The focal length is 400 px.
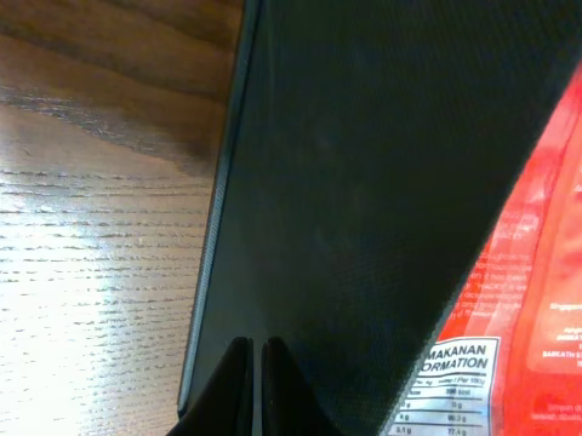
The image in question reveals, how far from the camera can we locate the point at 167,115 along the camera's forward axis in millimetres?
106

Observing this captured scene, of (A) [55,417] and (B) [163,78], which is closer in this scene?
(B) [163,78]

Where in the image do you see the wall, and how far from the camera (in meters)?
(374, 182), 0.068 meters

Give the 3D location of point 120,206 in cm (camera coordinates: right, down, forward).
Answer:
(-5.0, -0.3, 11.1)

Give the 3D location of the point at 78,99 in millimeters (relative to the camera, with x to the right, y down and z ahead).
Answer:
(-53, -29, 92)

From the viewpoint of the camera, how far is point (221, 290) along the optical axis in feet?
0.404

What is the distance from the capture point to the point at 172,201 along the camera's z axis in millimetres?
119

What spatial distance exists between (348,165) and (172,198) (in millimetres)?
66

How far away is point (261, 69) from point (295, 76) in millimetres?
16

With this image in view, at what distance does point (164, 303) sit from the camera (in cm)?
13.6

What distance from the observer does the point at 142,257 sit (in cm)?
12.3

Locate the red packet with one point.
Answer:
(580,242)

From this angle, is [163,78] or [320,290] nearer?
[320,290]

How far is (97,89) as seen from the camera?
94mm

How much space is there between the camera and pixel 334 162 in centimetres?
7.6

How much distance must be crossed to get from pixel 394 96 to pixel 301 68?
2.7cm

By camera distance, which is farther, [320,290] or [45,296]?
[45,296]

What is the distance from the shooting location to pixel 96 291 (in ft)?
0.394

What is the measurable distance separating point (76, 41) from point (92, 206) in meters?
0.043
